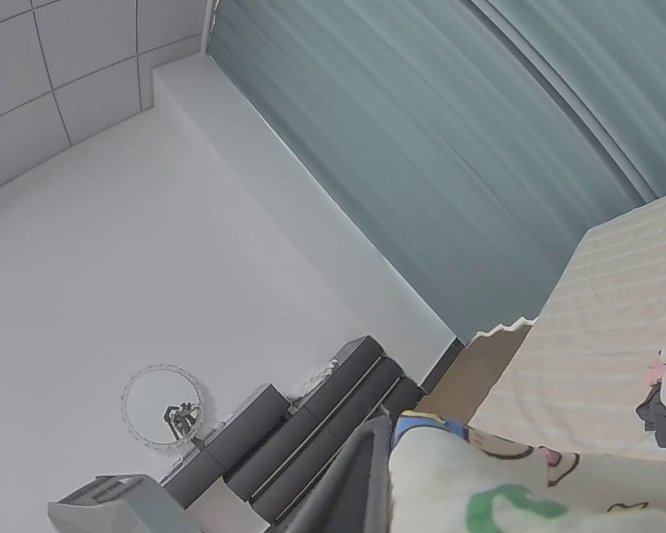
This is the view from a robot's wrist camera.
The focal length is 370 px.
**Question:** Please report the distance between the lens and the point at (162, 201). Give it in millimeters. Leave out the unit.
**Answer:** 2512

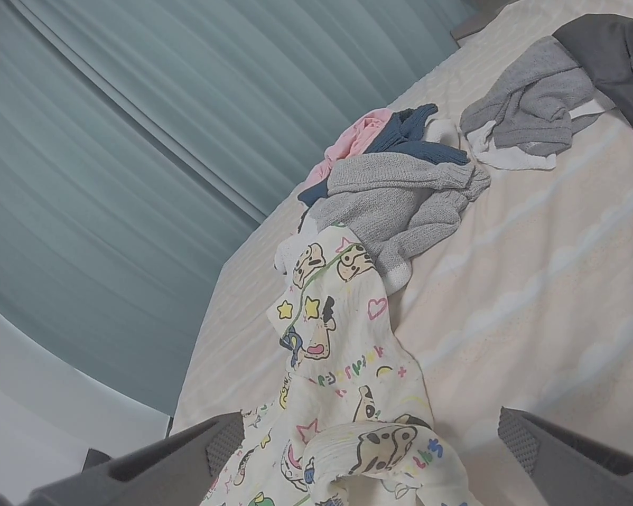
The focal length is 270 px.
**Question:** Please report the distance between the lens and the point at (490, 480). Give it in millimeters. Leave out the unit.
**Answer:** 105

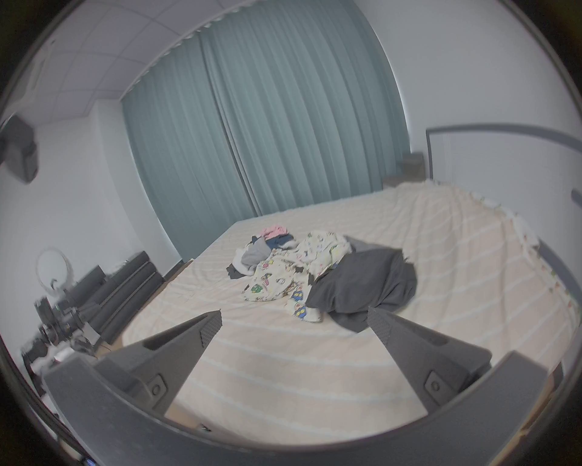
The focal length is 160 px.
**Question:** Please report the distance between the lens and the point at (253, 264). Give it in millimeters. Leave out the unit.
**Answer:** 705

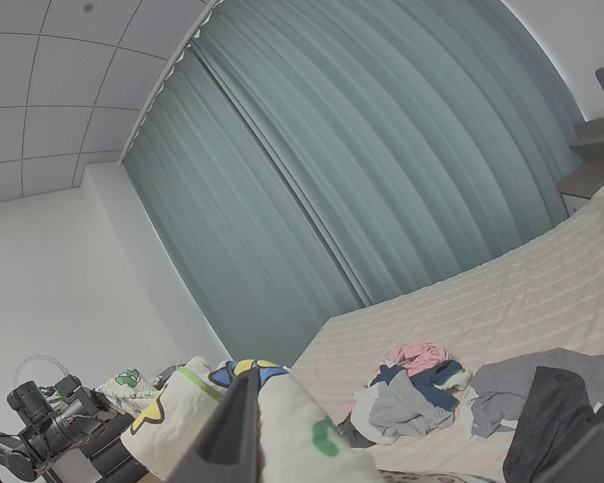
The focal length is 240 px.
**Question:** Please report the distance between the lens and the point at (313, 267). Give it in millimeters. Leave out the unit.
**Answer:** 1690

